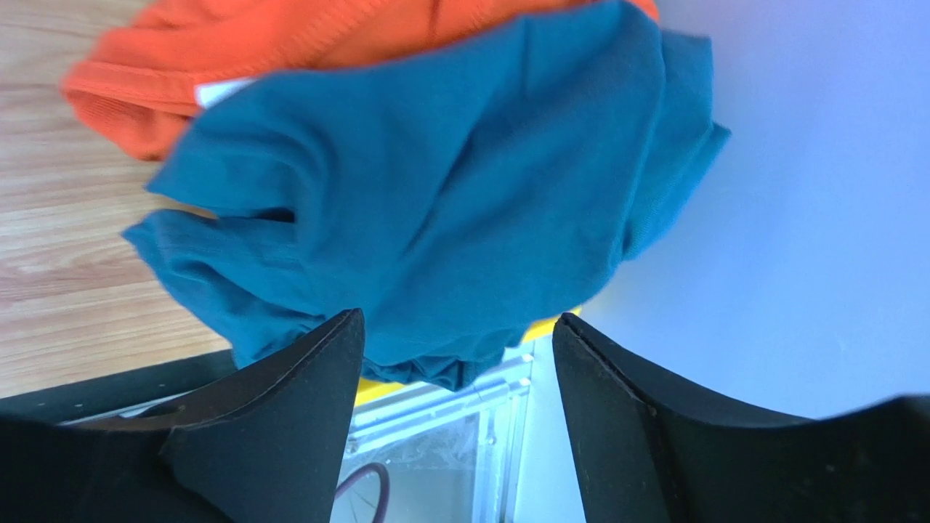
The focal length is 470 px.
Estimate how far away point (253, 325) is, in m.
0.231
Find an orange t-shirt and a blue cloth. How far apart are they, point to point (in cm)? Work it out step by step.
Orange t-shirt: pixel (195, 42), depth ≈ 16.7 cm
Blue cloth: pixel (437, 187), depth ≈ 18.7 cm
Gap in the image plane ≈ 10.0 cm
Depth gap = 18.7 − 16.7 = 2.0 cm
Distance = √(gap in the image plane² + depth gap²) = √(10.0² + 2.0²) = 10.2 cm
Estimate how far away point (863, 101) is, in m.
0.255
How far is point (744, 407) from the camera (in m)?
0.068
